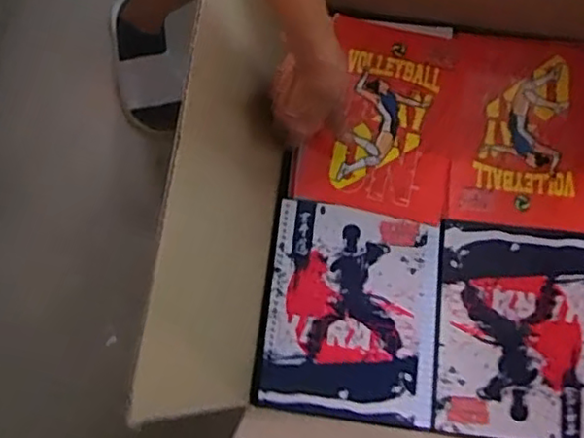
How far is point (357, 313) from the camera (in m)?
0.62
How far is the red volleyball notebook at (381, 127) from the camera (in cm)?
66.7
